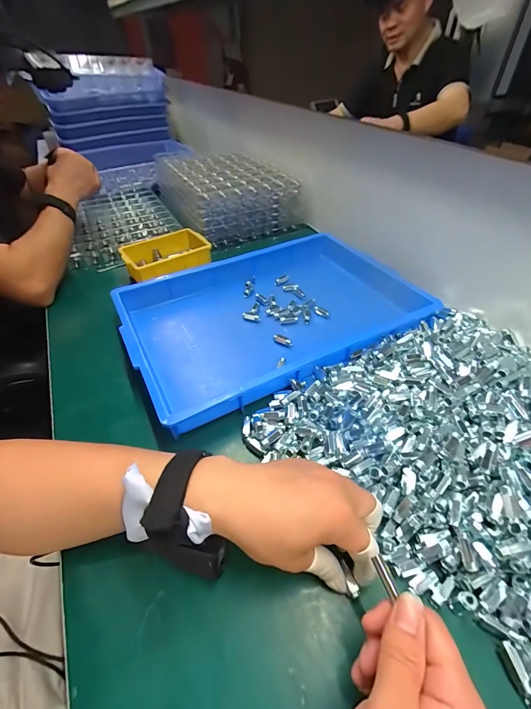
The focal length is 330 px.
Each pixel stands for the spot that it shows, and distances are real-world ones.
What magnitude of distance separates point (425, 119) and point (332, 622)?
1.24 metres

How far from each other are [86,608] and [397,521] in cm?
27.1

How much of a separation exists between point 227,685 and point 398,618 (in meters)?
0.14

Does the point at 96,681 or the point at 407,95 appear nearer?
the point at 96,681

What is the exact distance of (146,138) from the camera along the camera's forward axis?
110.6 centimetres

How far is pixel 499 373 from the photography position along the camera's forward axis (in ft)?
1.17

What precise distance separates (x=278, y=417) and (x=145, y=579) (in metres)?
0.19

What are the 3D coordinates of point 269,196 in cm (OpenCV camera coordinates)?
(0.9, -33.3, 69.2)

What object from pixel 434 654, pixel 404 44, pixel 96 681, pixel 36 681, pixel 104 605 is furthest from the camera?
pixel 404 44

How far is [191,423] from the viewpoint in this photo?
36.2cm

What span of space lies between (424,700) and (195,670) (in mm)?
158

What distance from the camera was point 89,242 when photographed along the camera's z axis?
0.68m

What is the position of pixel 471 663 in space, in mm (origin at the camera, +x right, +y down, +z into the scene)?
(154, 230, 244)

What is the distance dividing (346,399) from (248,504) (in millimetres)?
198

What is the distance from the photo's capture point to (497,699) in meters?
0.23

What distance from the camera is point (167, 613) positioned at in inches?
10.39

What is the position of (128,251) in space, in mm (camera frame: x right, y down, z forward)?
(-257, -192, 613)

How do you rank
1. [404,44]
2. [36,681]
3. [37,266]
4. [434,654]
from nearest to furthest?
[434,654] < [36,681] < [37,266] < [404,44]

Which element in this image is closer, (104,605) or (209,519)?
(209,519)

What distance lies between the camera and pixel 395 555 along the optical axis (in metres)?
0.28

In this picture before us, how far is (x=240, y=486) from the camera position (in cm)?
24.3

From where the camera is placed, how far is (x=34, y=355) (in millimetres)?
727

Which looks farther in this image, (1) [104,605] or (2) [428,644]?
(1) [104,605]
